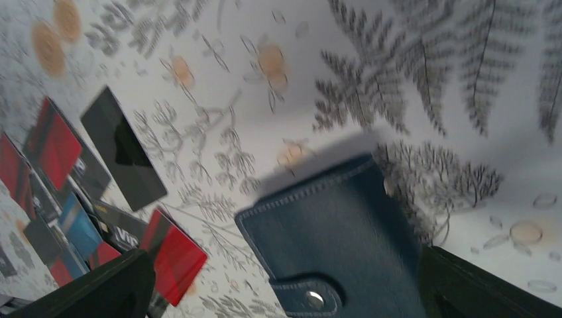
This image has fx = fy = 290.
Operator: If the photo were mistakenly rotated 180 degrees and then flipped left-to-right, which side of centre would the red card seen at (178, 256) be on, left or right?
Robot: left
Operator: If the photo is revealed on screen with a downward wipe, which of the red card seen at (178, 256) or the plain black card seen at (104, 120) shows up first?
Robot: the plain black card
